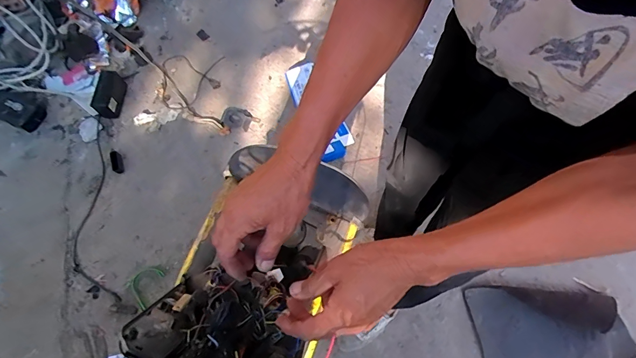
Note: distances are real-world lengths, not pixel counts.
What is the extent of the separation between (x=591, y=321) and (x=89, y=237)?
1569 millimetres

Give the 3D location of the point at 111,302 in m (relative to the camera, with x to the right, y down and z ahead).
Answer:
(-0.593, 0.355, 1.099)

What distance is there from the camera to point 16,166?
45.56 inches

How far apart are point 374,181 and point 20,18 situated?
124.7 cm

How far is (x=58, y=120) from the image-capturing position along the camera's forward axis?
1261mm

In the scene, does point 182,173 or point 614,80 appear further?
point 182,173

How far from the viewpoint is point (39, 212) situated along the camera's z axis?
1144mm

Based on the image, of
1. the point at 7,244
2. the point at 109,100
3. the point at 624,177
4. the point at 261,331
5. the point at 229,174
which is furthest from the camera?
the point at 109,100

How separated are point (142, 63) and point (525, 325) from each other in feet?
5.08

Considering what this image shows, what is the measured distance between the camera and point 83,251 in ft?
3.74

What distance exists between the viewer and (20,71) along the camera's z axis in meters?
1.20

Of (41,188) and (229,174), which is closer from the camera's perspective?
(229,174)

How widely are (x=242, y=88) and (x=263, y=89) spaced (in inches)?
3.00

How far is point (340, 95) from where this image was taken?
0.39m

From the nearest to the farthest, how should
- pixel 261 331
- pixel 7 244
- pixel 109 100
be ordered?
1. pixel 261 331
2. pixel 7 244
3. pixel 109 100

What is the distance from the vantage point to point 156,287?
112.5cm

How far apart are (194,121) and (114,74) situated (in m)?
0.32

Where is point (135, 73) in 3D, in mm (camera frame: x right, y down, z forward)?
(-644, -371, 1347)

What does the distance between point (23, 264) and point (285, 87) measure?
39.33 inches

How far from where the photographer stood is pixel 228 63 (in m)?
1.45

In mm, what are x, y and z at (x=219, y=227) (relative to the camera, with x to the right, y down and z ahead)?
(-107, 53, 415)

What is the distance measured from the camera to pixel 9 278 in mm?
1092

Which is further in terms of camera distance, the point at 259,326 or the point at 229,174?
the point at 229,174
